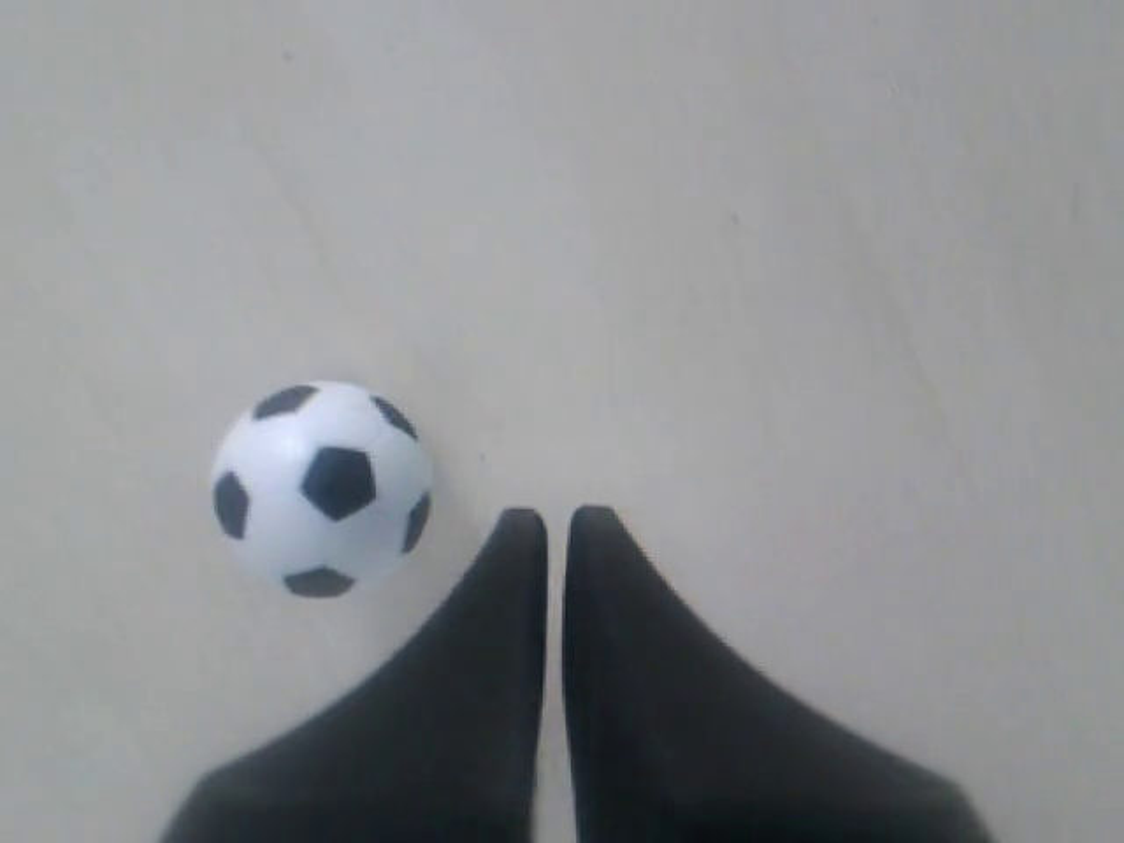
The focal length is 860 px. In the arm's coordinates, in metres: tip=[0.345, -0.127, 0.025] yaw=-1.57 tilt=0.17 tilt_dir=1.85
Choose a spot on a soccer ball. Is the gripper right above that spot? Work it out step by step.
Soccer ball: pixel (322, 489)
Where the gripper would land: (603, 475)
Error right in the image ≈ -0.038 m
Error up in the image ≈ 0.012 m
Image right, in the arm's axes = (cos(yaw), sin(yaw)) = (cos(-1.57), sin(-1.57)) = (0.001, -1.000)
Image up, in the arm's axes = (-sin(yaw), cos(yaw)) = (1.000, 0.001)
Move = error right * image right + error up * image up = -0.038 * (0.001, -1.000) + 0.012 * (1.000, 0.001) = (0.012, 0.038) m
New position = tip + move = (0.345, -0.127) + (0.012, 0.038) = (0.357, -0.089) m
Distance to move = sqrt(0.012^2 + 0.038^2) = 0.040 m
Lined up (within 0.02 m)? 0.040 >= 0.02, so no
